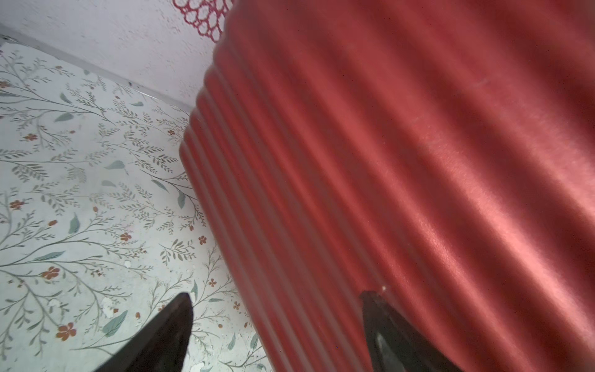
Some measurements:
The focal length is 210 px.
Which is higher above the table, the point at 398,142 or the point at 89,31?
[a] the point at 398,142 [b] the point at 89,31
a
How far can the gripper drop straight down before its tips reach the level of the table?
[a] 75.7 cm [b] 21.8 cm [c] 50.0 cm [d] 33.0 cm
d
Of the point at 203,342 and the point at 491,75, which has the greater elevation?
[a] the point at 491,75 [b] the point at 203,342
a
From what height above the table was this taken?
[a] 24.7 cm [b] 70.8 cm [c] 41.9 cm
c
